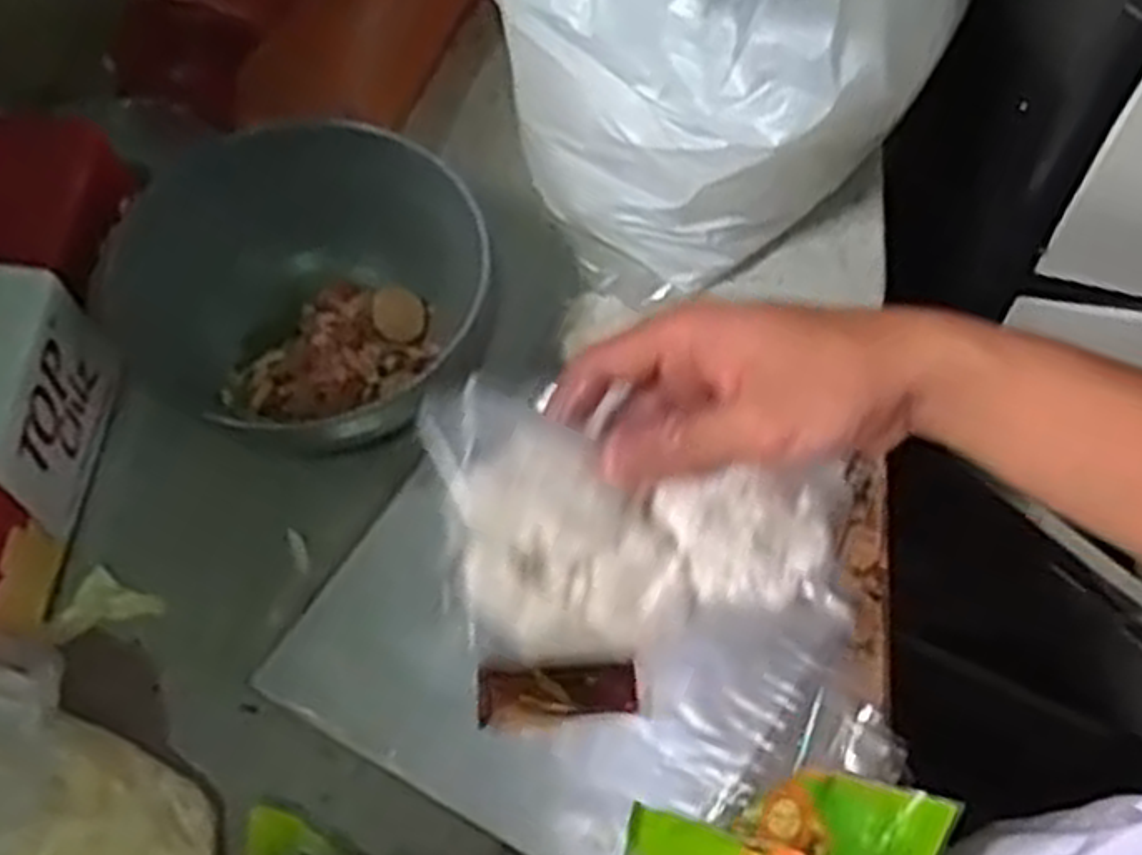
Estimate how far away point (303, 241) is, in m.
0.544
